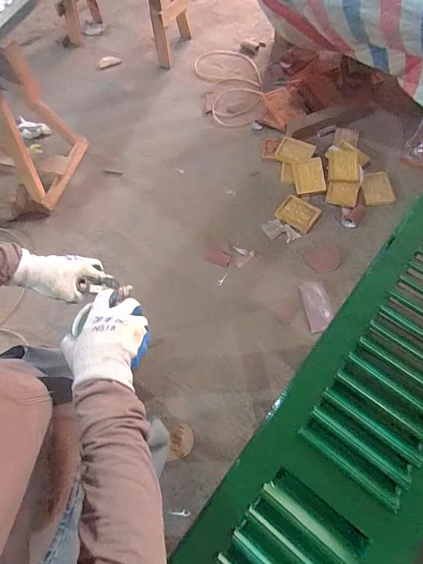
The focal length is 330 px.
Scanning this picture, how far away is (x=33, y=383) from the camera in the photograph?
1.157 ft

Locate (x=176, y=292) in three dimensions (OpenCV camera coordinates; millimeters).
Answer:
(-152, 44, 1469)

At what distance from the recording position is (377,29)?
116.5cm

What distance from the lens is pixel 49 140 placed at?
183.5 centimetres

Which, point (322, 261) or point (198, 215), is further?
point (198, 215)

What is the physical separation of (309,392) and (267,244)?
38.34 inches

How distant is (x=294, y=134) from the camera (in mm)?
1681

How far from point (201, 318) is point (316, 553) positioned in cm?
96.4

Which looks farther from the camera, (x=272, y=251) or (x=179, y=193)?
(x=179, y=193)

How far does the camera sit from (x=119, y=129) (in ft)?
6.09

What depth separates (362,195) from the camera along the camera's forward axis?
5.005 feet

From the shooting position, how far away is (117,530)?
0.28 meters

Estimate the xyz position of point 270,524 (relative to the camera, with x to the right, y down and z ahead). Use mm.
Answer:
(92, 377, 520)

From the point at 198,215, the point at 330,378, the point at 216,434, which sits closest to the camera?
the point at 330,378

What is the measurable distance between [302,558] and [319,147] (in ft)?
5.67

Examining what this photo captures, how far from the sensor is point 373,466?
21.22 inches

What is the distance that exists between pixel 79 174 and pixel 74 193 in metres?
0.11

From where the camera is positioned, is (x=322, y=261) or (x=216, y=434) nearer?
(x=216, y=434)

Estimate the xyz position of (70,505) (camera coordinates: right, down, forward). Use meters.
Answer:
(-0.173, 0.275, 0.411)

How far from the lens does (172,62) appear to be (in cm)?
201.4

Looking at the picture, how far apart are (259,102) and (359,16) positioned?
0.72 m

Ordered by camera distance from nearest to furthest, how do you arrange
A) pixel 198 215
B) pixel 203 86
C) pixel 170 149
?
pixel 198 215 → pixel 170 149 → pixel 203 86

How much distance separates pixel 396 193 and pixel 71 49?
2218mm
